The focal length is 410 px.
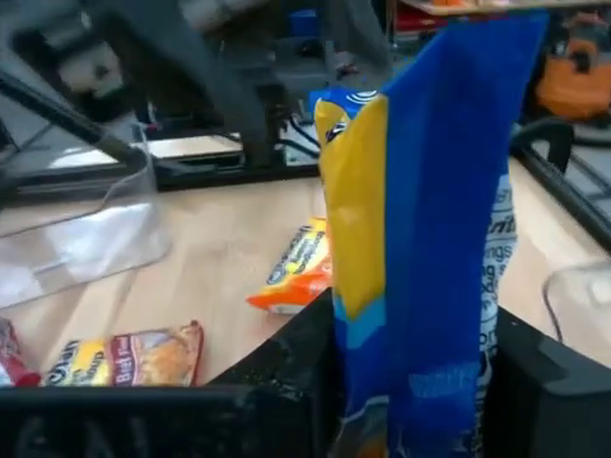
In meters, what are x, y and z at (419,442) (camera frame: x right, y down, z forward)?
(0.020, 0.037, 0.069)

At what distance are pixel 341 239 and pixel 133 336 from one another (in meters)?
0.320

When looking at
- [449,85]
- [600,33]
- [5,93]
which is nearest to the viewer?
[449,85]

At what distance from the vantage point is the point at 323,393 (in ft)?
0.230

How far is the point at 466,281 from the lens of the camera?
0.203 feet

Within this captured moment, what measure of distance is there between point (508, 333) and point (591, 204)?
452 mm

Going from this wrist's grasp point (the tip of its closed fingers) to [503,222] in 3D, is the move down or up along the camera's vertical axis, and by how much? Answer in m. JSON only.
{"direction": "up", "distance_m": 0.020}

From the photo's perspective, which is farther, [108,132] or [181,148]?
[181,148]

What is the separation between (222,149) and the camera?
661 millimetres

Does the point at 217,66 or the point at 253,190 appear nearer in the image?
the point at 217,66

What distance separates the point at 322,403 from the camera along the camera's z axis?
0.069 m

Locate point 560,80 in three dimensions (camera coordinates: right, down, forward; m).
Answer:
(1.526, -0.889, 2.305)

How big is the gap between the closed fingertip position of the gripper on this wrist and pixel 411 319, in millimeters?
43

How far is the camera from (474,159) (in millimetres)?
58

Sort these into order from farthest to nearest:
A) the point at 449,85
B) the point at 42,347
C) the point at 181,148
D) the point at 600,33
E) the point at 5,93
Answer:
the point at 600,33 > the point at 181,148 > the point at 5,93 > the point at 42,347 > the point at 449,85

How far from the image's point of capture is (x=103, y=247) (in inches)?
19.11

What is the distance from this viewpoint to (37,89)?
525mm

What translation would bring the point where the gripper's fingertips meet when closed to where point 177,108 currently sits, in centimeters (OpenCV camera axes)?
(-8.0, -7.4, 8.9)

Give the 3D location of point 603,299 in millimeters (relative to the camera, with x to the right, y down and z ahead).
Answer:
(266, 63, 338)

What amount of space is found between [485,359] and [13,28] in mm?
193

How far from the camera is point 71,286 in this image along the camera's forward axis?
44.4 centimetres

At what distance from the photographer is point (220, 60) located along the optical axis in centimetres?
16.3

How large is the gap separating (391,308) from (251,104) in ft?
0.372

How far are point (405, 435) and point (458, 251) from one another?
0.034m

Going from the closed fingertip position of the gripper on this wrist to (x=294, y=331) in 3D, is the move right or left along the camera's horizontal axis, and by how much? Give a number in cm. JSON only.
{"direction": "left", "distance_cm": 2.4}

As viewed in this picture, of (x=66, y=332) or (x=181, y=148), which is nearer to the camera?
(x=66, y=332)

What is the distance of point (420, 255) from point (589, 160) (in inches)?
102.70
